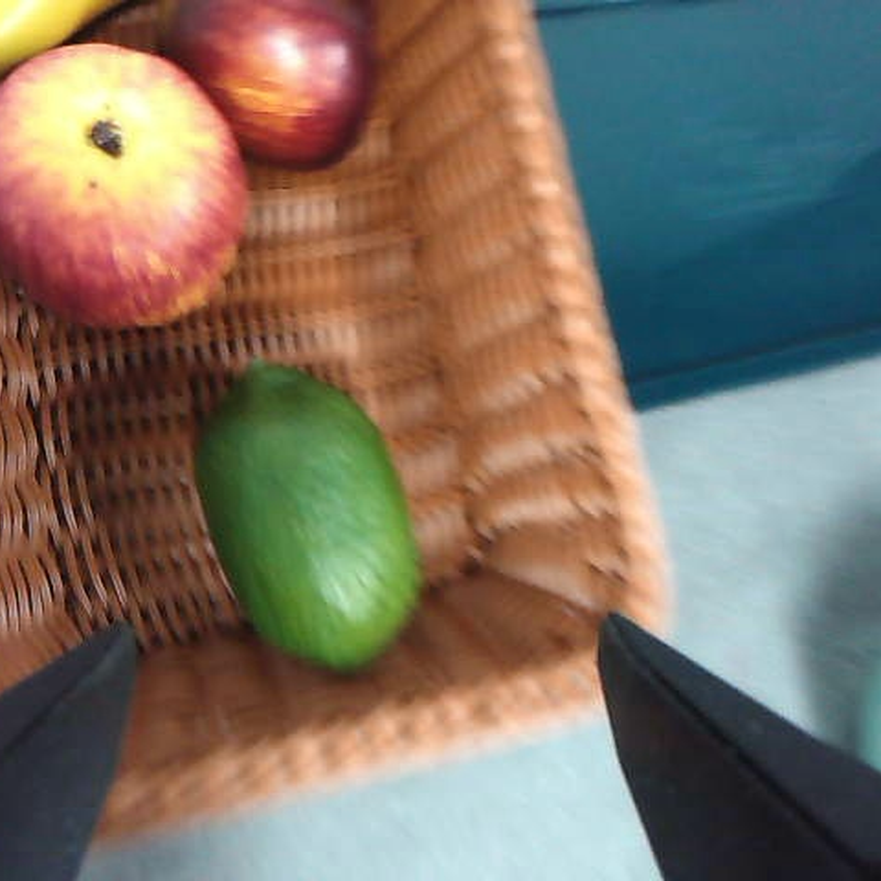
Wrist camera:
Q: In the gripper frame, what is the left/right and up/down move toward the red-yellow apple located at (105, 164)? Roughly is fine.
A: Centering the claw on the red-yellow apple located at (105, 164) means moving it 6 cm left and 6 cm up.
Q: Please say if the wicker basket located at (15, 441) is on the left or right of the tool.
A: Aligning the TCP with the wicker basket located at (15, 441) requires a shift to the left.
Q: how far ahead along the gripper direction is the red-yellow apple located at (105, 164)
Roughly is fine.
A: The forward distance from the fingertips along the gripper's pointing direction to the red-yellow apple located at (105, 164) is 10 cm.
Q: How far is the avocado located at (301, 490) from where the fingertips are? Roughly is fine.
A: Straight-line range from the fingertips to the avocado located at (301, 490): 9 cm.
